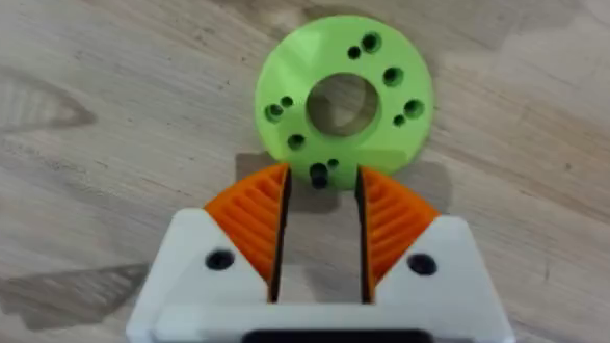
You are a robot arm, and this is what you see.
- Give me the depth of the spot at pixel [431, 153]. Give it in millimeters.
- About 223 millimeters.
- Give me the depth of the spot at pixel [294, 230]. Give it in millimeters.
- About 243 millimeters.
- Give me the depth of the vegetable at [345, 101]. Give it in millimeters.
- About 212 millimeters.
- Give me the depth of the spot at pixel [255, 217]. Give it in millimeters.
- About 167 millimeters.
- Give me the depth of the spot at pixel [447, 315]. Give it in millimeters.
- About 112 millimeters.
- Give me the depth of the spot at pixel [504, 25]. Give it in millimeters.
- About 198 millimeters.
